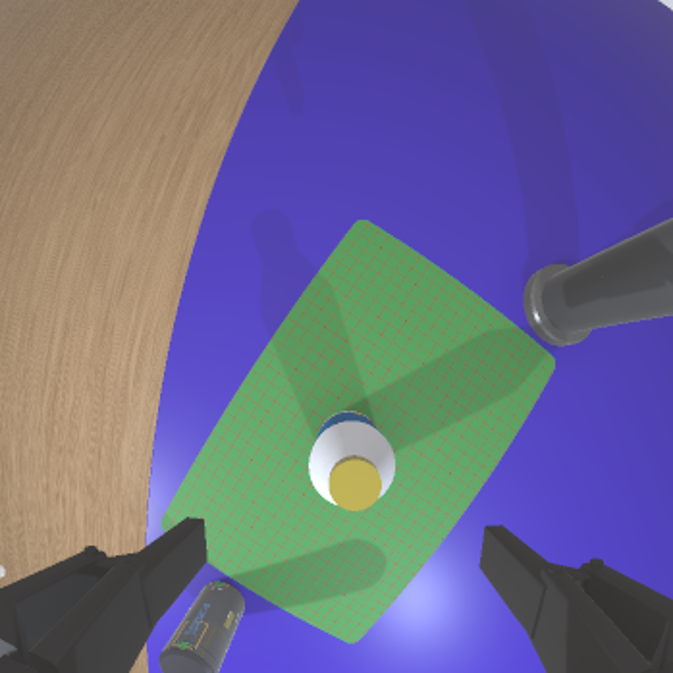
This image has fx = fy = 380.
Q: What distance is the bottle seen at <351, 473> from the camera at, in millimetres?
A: 198 millimetres
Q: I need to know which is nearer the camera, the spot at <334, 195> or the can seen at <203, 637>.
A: The can seen at <203, 637>
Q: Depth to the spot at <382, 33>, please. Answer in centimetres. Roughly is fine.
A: 43 centimetres
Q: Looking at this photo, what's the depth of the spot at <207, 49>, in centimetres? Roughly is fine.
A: 139 centimetres
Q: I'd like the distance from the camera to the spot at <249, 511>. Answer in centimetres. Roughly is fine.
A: 35 centimetres
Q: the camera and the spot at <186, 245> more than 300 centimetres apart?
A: No
